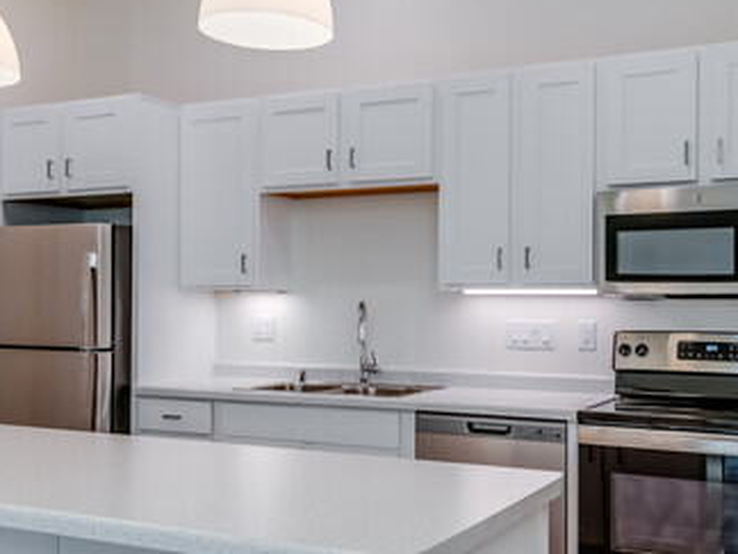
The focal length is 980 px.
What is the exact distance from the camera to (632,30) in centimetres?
399

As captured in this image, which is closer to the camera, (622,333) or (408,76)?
(622,333)

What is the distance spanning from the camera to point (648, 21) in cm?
397

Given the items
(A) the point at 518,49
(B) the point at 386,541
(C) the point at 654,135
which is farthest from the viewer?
(A) the point at 518,49

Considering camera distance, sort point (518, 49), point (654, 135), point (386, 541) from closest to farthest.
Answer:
point (386, 541)
point (654, 135)
point (518, 49)

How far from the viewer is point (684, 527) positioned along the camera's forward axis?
3237 mm

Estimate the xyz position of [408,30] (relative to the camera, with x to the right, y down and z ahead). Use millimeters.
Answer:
(178, -1104, 4441)

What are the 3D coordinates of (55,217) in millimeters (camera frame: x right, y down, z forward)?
(-1613, -304, 5033)

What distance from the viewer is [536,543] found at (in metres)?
2.03

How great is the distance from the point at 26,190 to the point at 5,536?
2.94m

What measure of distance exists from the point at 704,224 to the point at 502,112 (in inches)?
35.2

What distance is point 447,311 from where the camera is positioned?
4277 mm

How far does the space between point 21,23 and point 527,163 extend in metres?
2.73

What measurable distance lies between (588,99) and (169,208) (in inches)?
76.6

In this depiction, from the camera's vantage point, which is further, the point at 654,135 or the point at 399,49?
the point at 399,49

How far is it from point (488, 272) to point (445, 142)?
0.55 meters

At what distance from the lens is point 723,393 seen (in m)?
3.45

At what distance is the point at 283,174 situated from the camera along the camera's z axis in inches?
167

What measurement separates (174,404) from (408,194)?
1377 millimetres

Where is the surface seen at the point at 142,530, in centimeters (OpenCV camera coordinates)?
(-39, 43, 165)

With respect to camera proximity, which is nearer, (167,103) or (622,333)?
(622,333)

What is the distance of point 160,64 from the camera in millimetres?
5065

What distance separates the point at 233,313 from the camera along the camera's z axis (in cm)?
482
